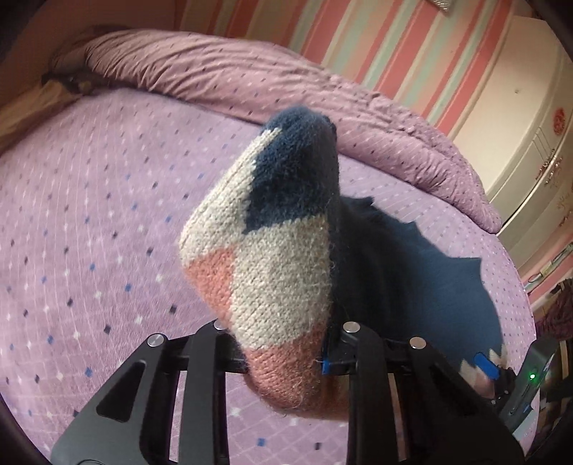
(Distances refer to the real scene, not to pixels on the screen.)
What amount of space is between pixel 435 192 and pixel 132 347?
830mm

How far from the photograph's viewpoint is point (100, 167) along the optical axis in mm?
251

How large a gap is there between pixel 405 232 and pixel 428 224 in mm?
157

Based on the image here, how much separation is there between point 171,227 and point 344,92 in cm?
60.4

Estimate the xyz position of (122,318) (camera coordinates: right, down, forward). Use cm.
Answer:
(-14.9, 8.1, 14.9)

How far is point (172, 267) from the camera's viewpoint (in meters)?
0.206

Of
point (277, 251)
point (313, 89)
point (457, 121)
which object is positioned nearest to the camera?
point (277, 251)

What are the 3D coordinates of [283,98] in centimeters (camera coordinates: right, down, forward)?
(-0.6, -30.7, 45.7)

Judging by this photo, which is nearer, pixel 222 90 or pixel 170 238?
pixel 170 238

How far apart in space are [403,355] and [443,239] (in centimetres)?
50.3

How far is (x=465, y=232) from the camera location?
0.532m

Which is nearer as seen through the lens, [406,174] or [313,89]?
[313,89]

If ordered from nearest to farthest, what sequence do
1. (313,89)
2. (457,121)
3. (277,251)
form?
(277,251) < (313,89) < (457,121)

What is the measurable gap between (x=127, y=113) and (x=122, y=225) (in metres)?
0.359

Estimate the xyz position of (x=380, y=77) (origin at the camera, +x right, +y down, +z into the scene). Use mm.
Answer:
(609, -983, 1082)

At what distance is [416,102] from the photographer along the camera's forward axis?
113.7 cm

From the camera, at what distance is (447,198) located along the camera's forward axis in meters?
0.614

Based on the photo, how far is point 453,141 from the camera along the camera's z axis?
1.222 meters

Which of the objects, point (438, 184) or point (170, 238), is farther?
point (438, 184)

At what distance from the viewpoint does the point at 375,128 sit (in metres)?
0.514

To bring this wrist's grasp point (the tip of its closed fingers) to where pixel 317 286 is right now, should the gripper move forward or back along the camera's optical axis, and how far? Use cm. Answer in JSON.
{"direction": "back", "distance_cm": 5.7}

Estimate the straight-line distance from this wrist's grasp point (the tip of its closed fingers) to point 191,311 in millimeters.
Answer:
112

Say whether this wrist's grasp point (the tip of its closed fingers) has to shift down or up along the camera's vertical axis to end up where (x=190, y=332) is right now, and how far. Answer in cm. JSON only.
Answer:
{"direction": "down", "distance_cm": 5.8}

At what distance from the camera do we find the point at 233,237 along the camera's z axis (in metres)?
0.070

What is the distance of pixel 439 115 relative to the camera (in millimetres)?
1146

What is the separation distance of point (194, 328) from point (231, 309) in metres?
0.135

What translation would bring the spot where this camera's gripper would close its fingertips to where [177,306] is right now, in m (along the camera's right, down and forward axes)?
(-0.102, 0.037, 0.052)
